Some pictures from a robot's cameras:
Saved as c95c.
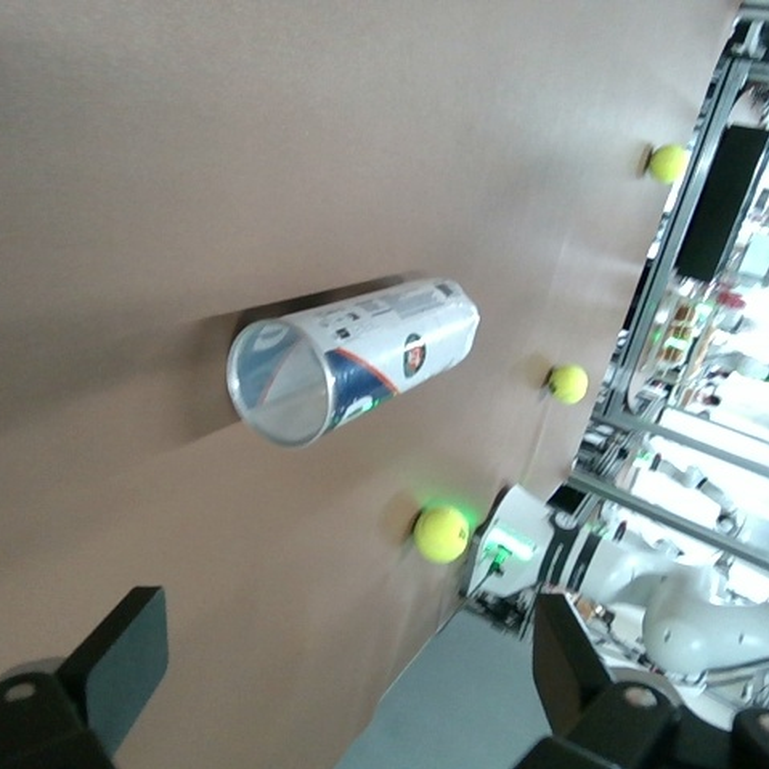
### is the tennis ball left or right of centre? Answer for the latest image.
right

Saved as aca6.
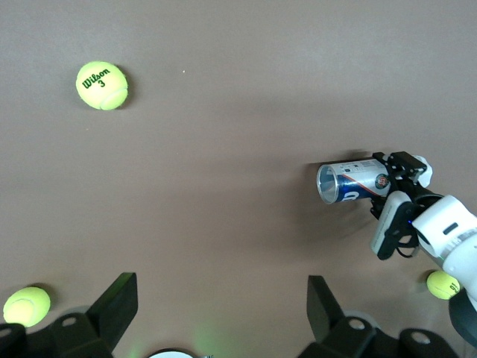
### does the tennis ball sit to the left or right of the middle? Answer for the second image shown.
left

